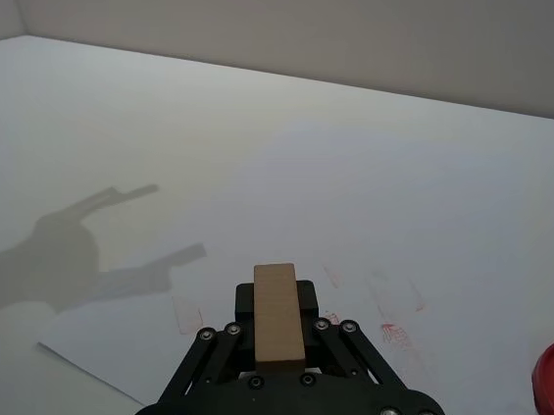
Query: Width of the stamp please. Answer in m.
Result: roughly 0.017 m
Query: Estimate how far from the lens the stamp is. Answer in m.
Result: roughly 0.146 m
